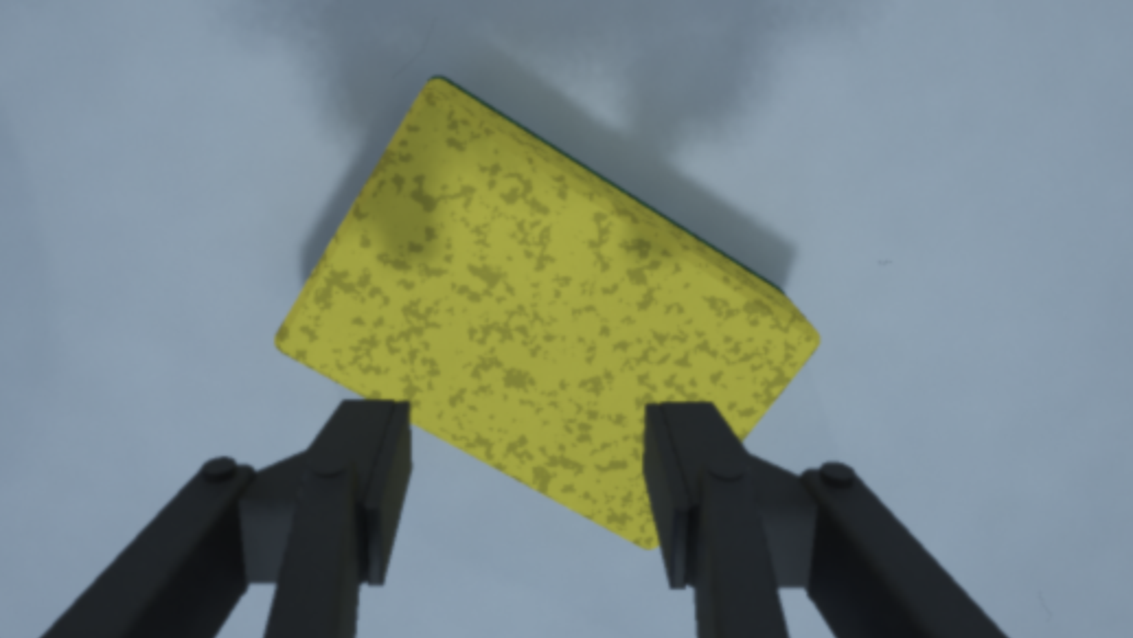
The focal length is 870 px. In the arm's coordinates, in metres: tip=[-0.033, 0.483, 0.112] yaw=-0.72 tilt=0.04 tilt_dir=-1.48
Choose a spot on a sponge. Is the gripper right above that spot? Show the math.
Sponge: at (535, 310)
Spot straight below the gripper: (521, 322)
Offset right in the image ≈ 0.004 m
Offset up in the image ≈ 0.003 m
Image right, in the arm's axes = (cos(yaw), sin(yaw)) = (cos(-0.72), sin(-0.72)) = (0.752, -0.659)
Image up, in the arm's axes = (-sin(yaw), cos(yaw)) = (0.659, 0.752)
Move = offset right × image right + offset up × image up = 0.004 × (0.752, -0.659) + 0.003 × (0.659, 0.752) = (0.005, 0.000) m
Goal = tip + move = (-0.033, 0.483) + (0.005, 0.000) = (-0.028, 0.483) m
Length of the move = √(0.005² + 0.000²) = 0.005 m
Lined up (within 0.02 m)? 0.005 < 0.02, so yes
